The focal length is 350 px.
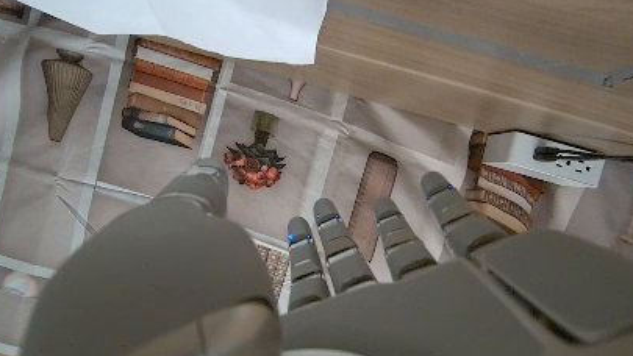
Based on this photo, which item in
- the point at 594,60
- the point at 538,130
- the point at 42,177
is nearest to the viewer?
the point at 594,60

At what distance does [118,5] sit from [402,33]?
24.2cm

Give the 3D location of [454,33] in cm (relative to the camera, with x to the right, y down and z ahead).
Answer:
(10.8, -10.5, 29.0)

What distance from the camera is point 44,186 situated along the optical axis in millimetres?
550

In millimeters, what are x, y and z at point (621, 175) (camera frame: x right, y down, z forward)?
(477, -1, 577)

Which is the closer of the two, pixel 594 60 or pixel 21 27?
pixel 594 60

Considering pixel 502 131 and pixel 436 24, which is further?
pixel 502 131

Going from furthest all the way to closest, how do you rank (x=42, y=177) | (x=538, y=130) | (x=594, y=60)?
1. (x=42, y=177)
2. (x=538, y=130)
3. (x=594, y=60)

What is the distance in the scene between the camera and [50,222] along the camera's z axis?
551mm

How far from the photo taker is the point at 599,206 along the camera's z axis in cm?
58.3

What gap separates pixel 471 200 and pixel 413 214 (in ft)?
0.293

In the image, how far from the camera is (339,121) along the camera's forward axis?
56.1 cm

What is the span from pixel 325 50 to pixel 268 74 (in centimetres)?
18.0

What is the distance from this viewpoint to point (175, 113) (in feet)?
1.811

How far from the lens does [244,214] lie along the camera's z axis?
21.96 inches

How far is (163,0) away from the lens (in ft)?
0.893

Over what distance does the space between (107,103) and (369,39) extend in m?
0.442

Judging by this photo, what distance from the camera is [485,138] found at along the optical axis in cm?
57.6

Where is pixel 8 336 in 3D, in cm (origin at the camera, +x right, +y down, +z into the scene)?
(-52.9, 25.0, 55.2)

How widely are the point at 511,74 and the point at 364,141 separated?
0.249 m

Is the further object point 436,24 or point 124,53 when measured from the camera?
point 124,53

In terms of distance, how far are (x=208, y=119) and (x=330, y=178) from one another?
0.214m

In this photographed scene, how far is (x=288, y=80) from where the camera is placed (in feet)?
1.825
